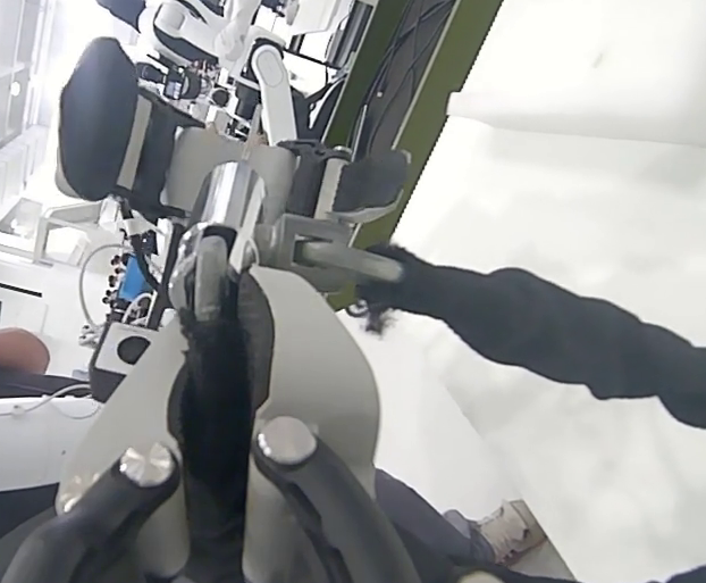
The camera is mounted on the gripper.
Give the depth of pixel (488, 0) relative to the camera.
about 71.5 centimetres

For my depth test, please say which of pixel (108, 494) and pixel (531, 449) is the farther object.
pixel (531, 449)

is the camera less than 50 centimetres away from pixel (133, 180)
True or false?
true

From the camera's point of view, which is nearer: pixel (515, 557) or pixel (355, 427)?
pixel (355, 427)

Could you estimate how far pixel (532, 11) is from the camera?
about 52.8 centimetres

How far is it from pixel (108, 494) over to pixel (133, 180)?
about 18.3 centimetres

